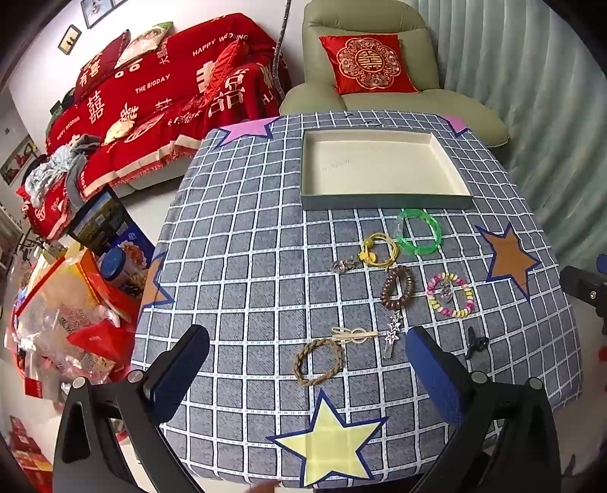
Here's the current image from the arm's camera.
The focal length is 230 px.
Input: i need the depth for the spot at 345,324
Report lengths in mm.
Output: Approximately 266 mm.
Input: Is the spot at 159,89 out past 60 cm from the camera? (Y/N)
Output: Y.
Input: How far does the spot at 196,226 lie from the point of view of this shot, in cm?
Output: Approximately 37.1 cm.
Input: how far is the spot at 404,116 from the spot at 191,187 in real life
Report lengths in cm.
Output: Approximately 56.5 cm.
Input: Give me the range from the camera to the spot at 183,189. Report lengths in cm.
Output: Approximately 42.7 cm.
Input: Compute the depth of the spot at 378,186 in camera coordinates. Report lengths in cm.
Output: Approximately 37.0 cm.
